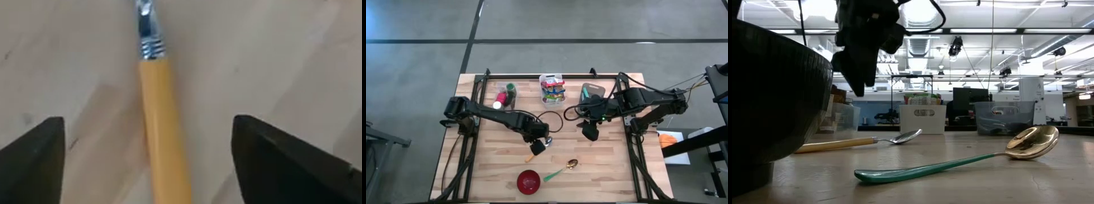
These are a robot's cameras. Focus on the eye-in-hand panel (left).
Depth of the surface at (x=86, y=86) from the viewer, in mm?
183 mm
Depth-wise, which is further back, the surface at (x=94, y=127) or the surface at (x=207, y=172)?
The surface at (x=207, y=172)
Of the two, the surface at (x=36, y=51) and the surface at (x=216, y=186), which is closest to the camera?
The surface at (x=36, y=51)
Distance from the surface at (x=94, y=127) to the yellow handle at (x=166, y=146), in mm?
35 mm
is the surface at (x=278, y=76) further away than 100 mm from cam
Yes
